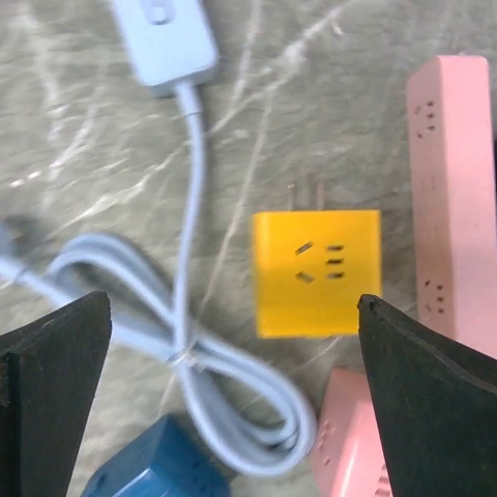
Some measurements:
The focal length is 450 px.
If this image loads line by line from the bottom up, which of the yellow plug cube located at [316, 245] or the blue cube located at [159, 466] appears on screen first?
the blue cube
Scanning the image like a line of Arabic text, which would you come to first, the yellow plug cube located at [316, 245] or the blue cube located at [159, 466]?
the yellow plug cube
Scanning the photo from the right edge inward, does the blue cube located at [159, 466] show up earlier than the yellow plug cube located at [316, 245]?
no
